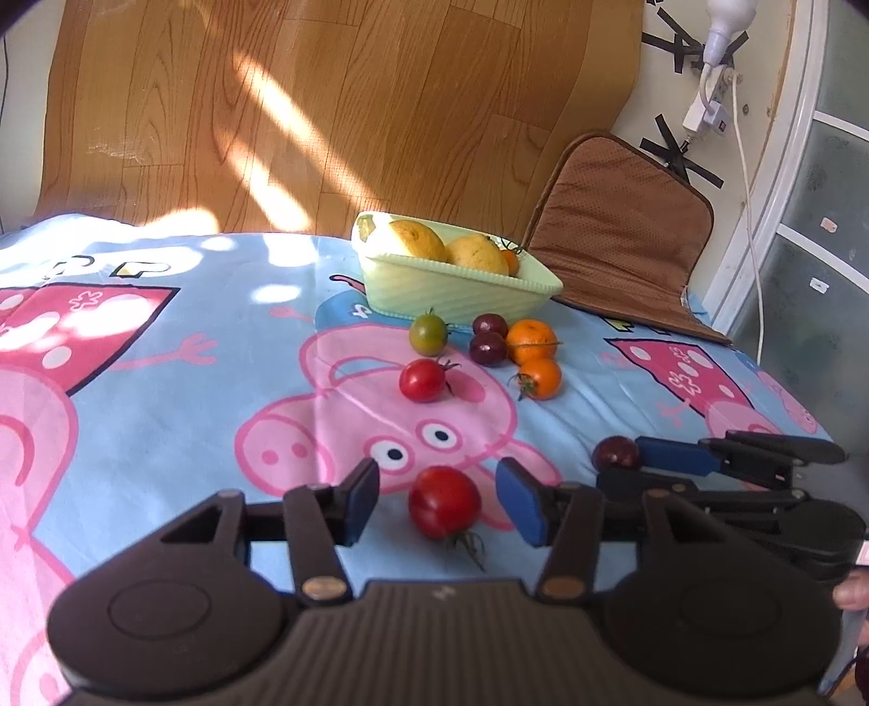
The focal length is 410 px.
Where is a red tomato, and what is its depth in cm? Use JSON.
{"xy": [444, 509], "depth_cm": 14.5}
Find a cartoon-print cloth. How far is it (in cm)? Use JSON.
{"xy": [163, 380], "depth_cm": 18.4}
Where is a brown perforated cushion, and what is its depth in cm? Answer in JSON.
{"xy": [619, 234], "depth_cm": 56.2}
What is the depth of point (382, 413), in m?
0.217
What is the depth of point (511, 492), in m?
0.128
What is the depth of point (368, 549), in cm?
14.5
